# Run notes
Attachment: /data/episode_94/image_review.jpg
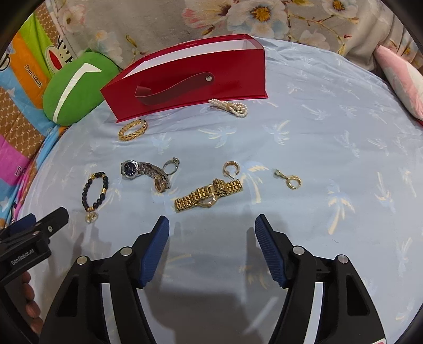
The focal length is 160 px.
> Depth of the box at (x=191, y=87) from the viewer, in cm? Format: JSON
{"answer_cm": 24.3}
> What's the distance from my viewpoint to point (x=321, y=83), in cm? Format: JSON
{"answer_cm": 27.4}
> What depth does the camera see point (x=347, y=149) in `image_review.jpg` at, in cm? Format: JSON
{"answer_cm": 16.0}
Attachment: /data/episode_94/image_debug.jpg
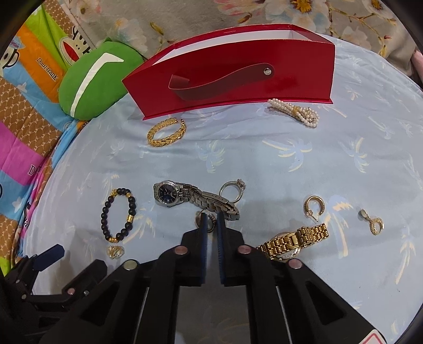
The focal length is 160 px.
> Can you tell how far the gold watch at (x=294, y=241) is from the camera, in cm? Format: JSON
{"answer_cm": 9.8}
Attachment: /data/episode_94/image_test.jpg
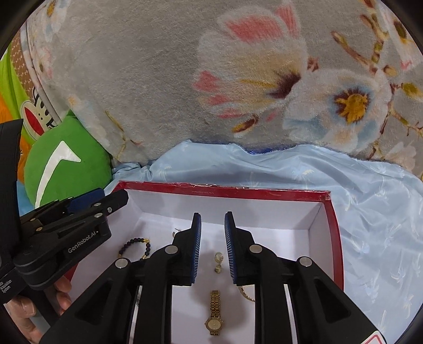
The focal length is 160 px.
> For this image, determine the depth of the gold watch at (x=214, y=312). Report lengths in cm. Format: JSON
{"answer_cm": 15.6}
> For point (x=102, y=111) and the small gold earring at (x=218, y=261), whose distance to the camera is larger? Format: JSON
{"answer": "point (x=102, y=111)"}
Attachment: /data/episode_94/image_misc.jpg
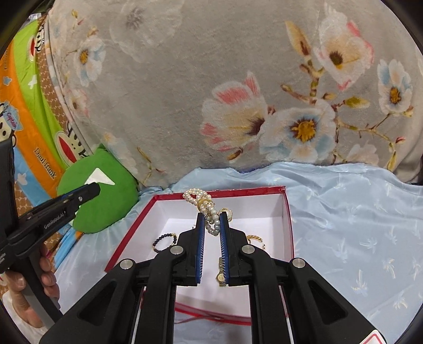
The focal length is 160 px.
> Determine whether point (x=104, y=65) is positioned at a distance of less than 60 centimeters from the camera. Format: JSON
{"answer": true}
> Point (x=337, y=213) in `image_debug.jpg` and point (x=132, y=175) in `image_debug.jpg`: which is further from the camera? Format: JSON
{"answer": "point (x=132, y=175) in `image_debug.jpg`"}
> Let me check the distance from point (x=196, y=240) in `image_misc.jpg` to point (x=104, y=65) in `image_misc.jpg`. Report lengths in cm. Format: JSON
{"answer_cm": 49.6}
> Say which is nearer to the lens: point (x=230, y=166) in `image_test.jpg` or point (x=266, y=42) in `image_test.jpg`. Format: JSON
{"answer": "point (x=266, y=42) in `image_test.jpg`"}
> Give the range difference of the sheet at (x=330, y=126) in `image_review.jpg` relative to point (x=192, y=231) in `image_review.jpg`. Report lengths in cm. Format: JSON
{"answer_cm": 4.6}
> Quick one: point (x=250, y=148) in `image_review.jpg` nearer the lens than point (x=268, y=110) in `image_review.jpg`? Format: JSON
{"answer": true}
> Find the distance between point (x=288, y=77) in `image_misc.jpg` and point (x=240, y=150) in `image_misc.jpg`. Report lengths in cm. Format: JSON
{"answer_cm": 22.7}
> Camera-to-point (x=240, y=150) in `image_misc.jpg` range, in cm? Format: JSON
{"answer_cm": 43.0}
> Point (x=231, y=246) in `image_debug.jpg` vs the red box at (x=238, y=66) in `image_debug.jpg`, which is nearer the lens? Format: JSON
{"answer": "point (x=231, y=246) in `image_debug.jpg`"}
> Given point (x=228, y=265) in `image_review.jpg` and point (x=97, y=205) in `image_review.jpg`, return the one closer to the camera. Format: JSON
{"answer": "point (x=228, y=265) in `image_review.jpg`"}
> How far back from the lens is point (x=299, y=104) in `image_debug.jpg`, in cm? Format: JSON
{"answer_cm": 18.7}
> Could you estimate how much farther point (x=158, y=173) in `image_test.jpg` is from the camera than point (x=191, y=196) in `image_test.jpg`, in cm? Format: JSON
{"answer_cm": 10.8}
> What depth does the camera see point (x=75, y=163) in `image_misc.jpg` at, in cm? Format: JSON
{"answer_cm": 49.1}
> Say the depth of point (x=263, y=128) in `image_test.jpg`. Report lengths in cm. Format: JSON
{"answer_cm": 27.1}
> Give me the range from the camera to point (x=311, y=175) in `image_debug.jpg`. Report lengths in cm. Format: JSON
{"answer_cm": 12.6}
